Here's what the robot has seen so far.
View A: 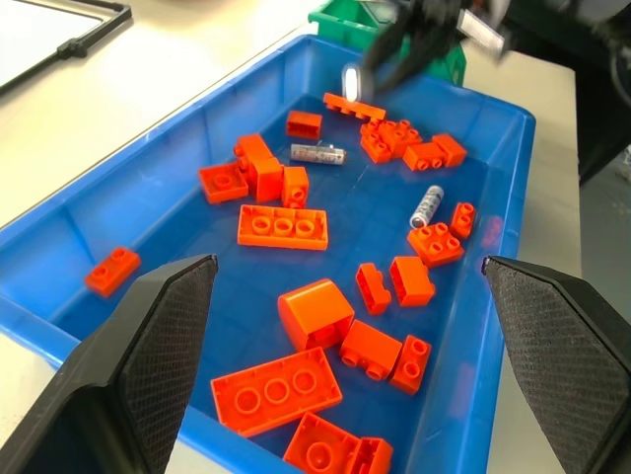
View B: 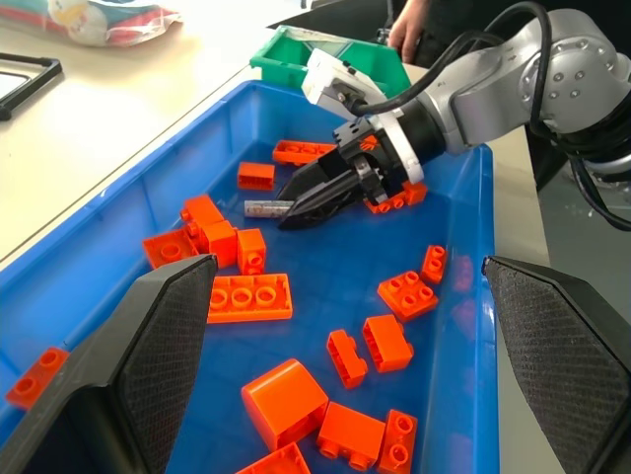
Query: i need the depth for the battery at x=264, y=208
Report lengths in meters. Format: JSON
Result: {"answer_m": 0.293}
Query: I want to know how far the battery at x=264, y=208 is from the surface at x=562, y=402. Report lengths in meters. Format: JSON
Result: {"answer_m": 0.244}
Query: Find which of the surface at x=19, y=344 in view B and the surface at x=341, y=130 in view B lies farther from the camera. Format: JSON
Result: {"answer": "surface at x=341, y=130 in view B"}
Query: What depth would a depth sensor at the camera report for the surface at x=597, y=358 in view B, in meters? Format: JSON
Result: {"answer_m": 0.062}
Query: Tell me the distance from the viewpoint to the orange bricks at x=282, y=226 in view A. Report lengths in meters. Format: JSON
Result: {"answer_m": 0.269}
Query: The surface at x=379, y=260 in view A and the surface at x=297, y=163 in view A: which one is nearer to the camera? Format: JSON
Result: {"answer": "surface at x=379, y=260 in view A"}
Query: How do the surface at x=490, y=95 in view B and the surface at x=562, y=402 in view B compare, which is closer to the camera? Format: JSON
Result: {"answer": "surface at x=562, y=402 in view B"}
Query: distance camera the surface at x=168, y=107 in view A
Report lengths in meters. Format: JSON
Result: {"answer_m": 0.354}
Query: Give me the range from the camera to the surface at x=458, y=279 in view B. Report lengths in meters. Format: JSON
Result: {"answer_m": 0.245}
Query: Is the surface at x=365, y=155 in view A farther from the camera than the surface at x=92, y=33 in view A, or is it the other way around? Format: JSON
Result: {"answer": "surface at x=92, y=33 in view A"}
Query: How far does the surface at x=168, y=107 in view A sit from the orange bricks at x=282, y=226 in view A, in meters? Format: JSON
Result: {"answer_m": 0.181}
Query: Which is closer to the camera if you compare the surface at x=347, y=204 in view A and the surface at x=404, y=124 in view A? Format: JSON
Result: {"answer": "surface at x=347, y=204 in view A"}
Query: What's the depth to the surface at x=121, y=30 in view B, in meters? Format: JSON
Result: {"answer_m": 0.461}
